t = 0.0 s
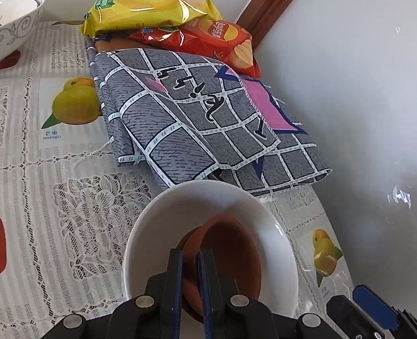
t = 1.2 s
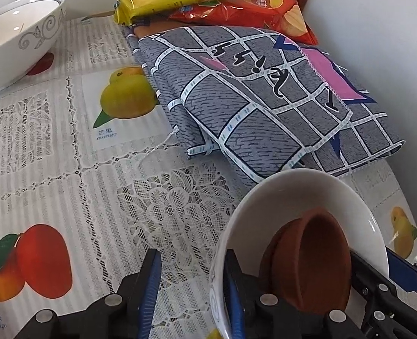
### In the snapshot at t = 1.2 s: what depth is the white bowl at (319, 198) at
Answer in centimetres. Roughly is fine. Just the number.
14

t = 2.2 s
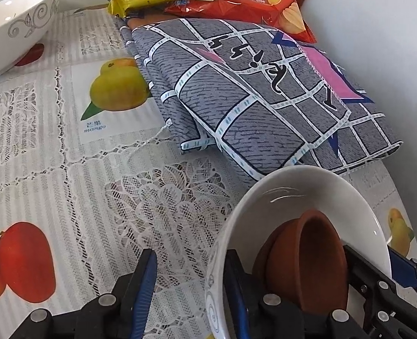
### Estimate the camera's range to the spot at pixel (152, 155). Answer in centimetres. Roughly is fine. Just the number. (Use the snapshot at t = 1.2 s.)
18

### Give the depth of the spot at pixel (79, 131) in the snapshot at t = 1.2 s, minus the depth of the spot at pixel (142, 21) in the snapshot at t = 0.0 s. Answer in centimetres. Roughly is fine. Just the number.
-9

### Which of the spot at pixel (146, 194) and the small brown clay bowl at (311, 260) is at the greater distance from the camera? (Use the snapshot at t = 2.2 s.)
spot at pixel (146, 194)

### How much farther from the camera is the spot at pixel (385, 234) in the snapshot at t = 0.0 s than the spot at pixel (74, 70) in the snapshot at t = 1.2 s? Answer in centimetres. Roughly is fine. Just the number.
13

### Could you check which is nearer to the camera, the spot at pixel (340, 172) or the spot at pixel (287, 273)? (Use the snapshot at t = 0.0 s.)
spot at pixel (287, 273)

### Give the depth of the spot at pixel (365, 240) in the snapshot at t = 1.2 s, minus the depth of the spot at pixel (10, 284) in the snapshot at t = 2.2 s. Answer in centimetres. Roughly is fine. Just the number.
3

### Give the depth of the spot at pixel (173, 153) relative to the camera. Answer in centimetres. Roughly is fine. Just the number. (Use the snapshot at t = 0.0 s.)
16

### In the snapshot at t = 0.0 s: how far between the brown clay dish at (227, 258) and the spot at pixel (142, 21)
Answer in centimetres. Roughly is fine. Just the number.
30

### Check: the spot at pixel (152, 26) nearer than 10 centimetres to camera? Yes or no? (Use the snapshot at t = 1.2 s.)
no

